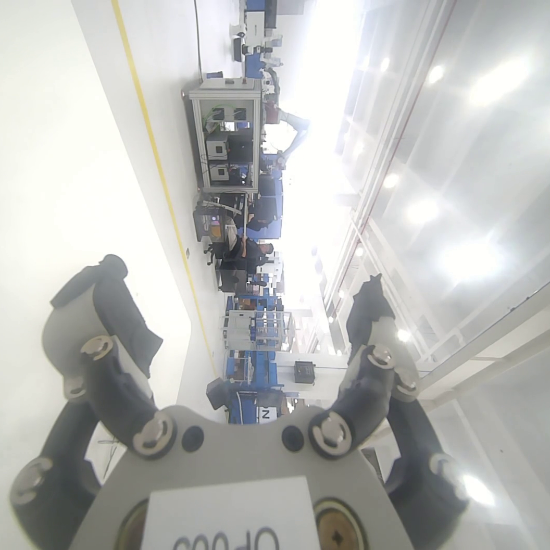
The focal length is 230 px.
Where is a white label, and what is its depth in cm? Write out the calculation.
Position in the image: (269, 514)
Endpoints: (146, 521), (312, 512)
Size in pixels = √((312 - 146)² + (521 - 512)²) = 166 px
True size ≈ 4.2 cm
Distance from the camera = focal length × true size / size in pixels = 230 × 4.2 / 166 = 5.8 cm
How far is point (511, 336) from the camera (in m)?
2.38
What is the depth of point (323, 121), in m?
6.26
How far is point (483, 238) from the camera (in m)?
3.18
